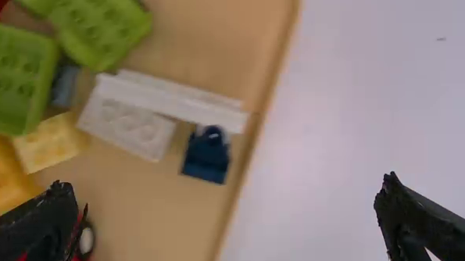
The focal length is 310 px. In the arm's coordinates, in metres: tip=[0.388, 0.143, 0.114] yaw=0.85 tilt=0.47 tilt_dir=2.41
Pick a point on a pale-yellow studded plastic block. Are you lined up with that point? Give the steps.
Pale-yellow studded plastic block: at (55, 142)
Going straight down, the gripper lands at: (221, 142)
Error right in the image ~ -0.116 m
Error up in the image ~ -0.001 m
Image right, in the arm's axes = (cos(yaw), sin(yaw)) = (cos(0.85), sin(0.85)) = (0.660, 0.751)
Image up, in the arm's axes = (-sin(yaw), cos(yaw)) = (-0.751, 0.660)
Move = error right * image right + error up * image up = -0.116 * (0.660, 0.751) + (-0.001) * (-0.751, 0.660) = (-0.076, -0.088) m
Target = tip + move = (0.388, 0.143) + (-0.076, -0.088) = (0.312, 0.055) m
Distance to move = sqrt((-0.076)**2 + (-0.088)**2) = 0.116 m
Lined up (within 0.02 m)? 0.116 >= 0.02, so no
